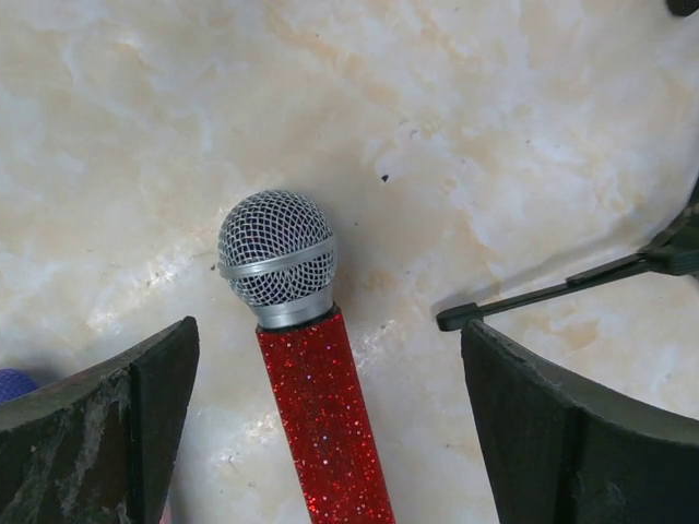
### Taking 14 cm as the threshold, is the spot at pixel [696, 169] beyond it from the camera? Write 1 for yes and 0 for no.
1

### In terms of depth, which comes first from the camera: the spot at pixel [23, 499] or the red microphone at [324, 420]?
The spot at pixel [23, 499], by the look of it.

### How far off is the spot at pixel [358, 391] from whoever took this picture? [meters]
I'd estimate 0.210 m.

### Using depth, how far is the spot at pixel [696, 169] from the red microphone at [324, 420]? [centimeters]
I get 22.9 cm.

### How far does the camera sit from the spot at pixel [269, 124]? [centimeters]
I'd say 22.2 cm.

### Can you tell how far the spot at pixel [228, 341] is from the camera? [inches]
Approximately 9.1 in.

